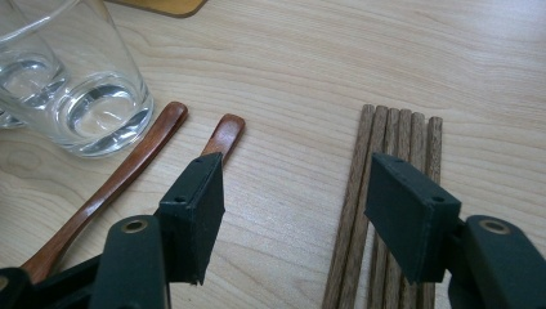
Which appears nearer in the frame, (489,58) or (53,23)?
(53,23)

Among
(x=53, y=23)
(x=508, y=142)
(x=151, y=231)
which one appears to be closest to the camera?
(x=151, y=231)

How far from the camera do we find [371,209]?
0.308ft

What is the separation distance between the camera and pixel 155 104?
0.631 ft

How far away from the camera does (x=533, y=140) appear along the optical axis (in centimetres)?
15.9

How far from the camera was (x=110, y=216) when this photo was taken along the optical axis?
15.3cm

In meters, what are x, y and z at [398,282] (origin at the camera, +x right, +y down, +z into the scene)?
(0.056, 0.057, 0.123)

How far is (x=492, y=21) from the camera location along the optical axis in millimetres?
214

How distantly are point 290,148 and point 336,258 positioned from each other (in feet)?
0.22

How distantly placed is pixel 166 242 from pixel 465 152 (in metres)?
0.17

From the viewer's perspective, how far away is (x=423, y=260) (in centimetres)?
7.0

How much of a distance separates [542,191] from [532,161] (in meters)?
0.02

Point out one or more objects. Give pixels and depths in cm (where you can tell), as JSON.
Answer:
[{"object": "glass", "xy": [90, 102]}, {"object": "chopsticks", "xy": [386, 138], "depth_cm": 16.1}]

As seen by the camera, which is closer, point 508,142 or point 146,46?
point 508,142

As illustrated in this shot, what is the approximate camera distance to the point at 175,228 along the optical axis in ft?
0.22

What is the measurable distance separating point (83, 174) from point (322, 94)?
0.16 m

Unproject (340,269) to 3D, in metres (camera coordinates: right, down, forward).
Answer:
(0.032, 0.053, 0.129)

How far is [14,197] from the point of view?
162mm
